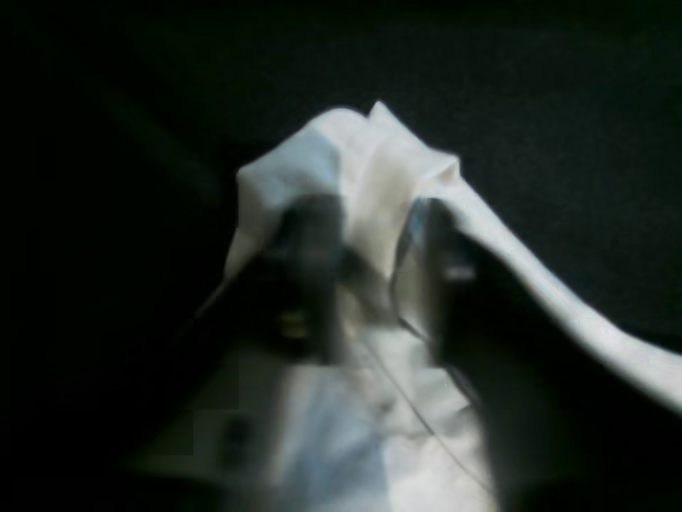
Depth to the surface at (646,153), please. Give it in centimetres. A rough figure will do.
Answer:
About 13 cm.
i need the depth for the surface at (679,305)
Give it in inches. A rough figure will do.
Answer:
The surface at (679,305) sits about 5 in away.
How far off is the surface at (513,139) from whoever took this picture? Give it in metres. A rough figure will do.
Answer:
The camera is 0.14 m from the surface at (513,139).
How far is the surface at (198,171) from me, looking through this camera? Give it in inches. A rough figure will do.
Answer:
It's roughly 6 in from the lens.
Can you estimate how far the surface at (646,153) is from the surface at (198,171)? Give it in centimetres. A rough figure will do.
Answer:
That's roughly 16 cm.
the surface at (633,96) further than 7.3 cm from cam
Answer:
Yep.
